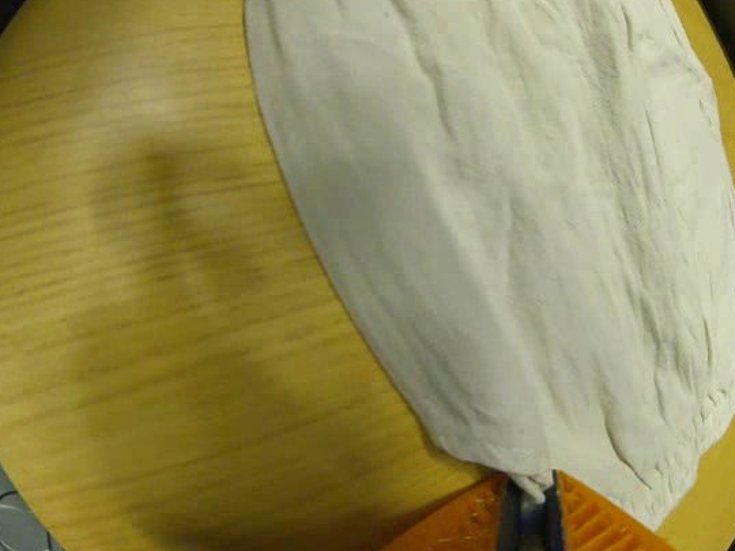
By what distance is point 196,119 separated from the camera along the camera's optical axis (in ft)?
0.329

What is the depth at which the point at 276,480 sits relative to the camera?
99mm

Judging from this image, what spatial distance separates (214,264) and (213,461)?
2.05 inches

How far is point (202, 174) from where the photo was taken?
0.101m

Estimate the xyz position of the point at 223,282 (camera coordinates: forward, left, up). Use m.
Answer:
(0.102, 0.035, -0.001)

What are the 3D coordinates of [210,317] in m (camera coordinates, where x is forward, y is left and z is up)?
(0.099, 0.038, -0.010)

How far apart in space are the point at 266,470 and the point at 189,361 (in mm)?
35

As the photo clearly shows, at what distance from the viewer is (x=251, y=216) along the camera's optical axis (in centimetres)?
10.7

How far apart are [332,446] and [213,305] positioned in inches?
1.97

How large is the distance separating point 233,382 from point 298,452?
0.026 metres

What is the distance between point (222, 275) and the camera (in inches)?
4.01

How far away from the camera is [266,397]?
102mm

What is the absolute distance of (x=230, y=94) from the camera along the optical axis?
0.105 m

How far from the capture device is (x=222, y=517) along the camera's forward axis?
9.1 cm

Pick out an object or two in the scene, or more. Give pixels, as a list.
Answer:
- table [116,244]
- trousers [497,135]
